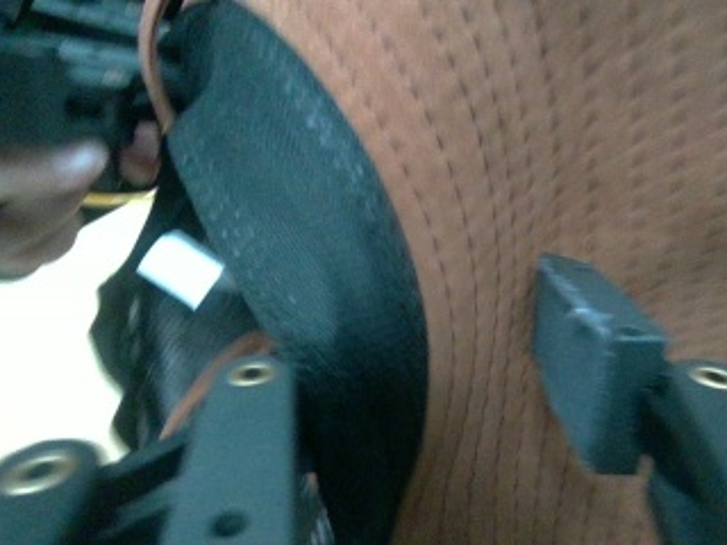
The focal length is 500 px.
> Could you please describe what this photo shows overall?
A close-up view shows brown fabric with many rows of stitching, next to a dark fabric band and a small white tag, possibly parts of a hat. Dark gripper parts reach in from the bottom and right edges. Part of a hand is visible at the left, near a dark object, with a pale, bright area below it.
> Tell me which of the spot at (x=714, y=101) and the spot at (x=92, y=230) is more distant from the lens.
spot at (x=92, y=230)
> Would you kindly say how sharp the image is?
Rather blurry and soft.
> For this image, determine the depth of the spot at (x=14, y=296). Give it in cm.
55.3
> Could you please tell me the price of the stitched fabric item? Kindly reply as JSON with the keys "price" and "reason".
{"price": null, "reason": "I can't tell the price from the photo, as no readable price is visible."}
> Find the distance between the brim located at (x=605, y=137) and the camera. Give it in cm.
8.9
